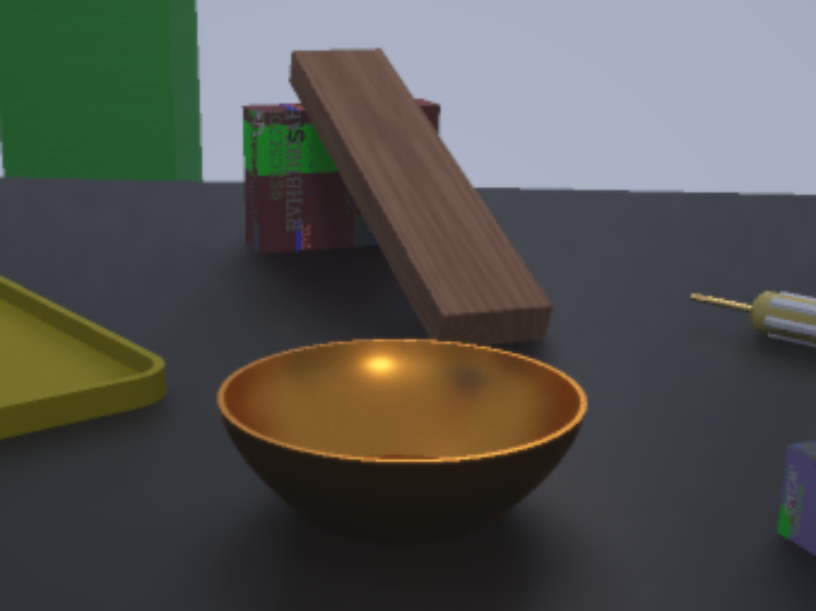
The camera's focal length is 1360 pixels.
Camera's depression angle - 16°
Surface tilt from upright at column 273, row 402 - 30°
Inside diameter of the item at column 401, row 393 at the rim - 11.8 cm
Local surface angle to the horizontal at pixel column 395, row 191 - 21°
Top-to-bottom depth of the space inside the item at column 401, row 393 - 3.7 cm
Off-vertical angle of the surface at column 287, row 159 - 0°
